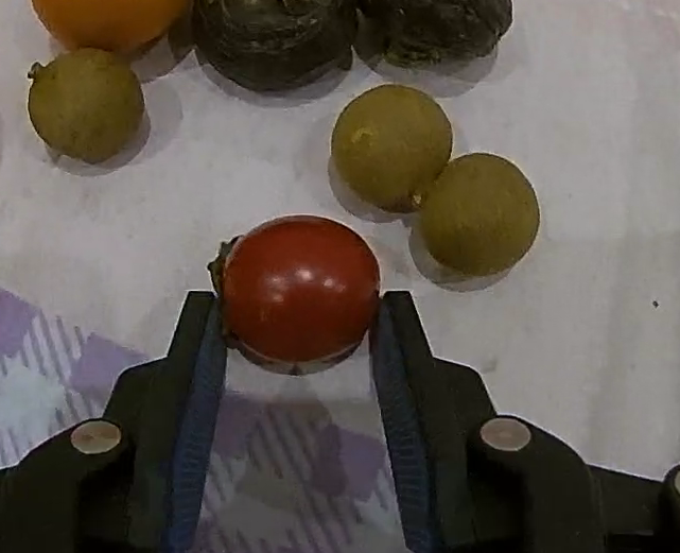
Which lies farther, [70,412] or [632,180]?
[632,180]

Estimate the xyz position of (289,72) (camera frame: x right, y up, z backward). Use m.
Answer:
(-0.011, 0.044, -0.137)

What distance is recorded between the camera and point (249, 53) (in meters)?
0.134

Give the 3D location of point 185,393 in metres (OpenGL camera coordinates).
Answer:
(-0.022, -0.018, -0.093)

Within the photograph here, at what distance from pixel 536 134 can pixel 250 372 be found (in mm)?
86

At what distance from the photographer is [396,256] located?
0.139 metres

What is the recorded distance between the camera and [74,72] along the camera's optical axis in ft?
0.402

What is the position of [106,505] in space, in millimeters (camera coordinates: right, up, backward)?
(-28, -30, -75)

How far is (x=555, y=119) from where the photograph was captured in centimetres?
15.1

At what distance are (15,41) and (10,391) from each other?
9.1 centimetres

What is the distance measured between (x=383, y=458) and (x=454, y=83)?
8.9 centimetres

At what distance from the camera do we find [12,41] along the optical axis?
5.87 inches

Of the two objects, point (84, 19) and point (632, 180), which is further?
point (632, 180)

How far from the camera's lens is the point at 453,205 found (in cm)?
12.3

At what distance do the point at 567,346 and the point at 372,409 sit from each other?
44 millimetres

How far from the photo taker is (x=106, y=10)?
124 millimetres

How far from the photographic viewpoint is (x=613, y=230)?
14.3 centimetres

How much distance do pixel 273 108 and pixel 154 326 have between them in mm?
57

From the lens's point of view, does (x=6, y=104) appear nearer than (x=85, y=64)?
No

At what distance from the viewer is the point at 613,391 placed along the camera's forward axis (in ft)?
0.435
